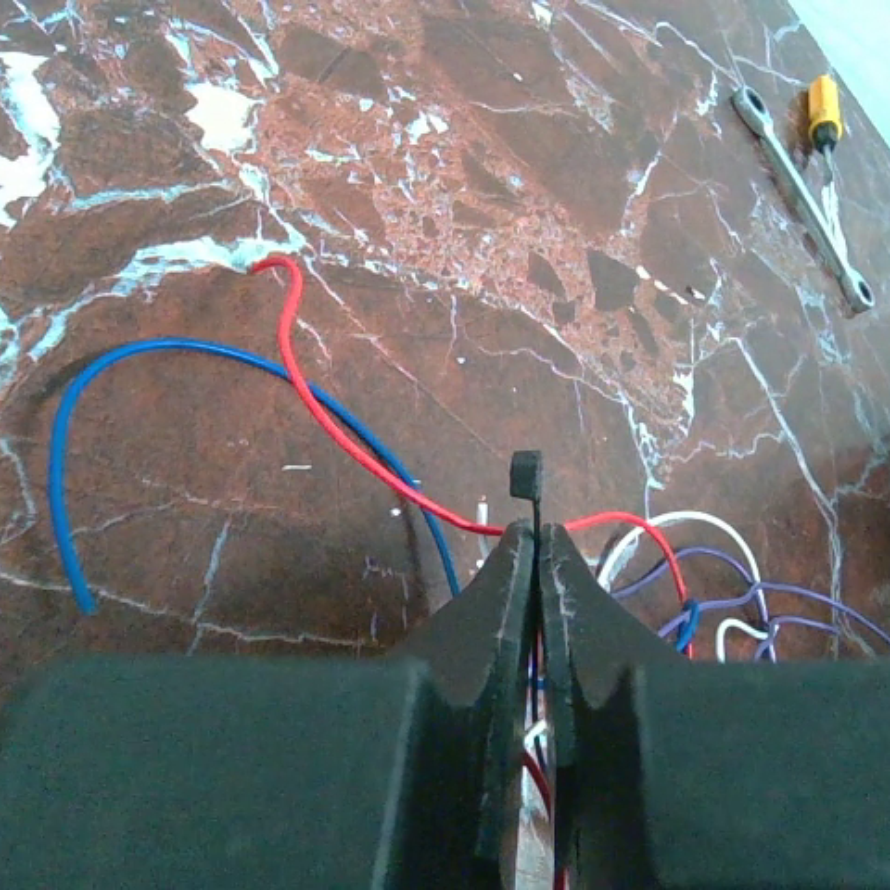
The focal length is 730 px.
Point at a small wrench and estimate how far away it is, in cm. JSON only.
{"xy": [748, 102], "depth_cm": 38.1}
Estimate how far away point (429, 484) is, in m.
0.168
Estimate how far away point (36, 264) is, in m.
0.130
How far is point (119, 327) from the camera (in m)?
0.135
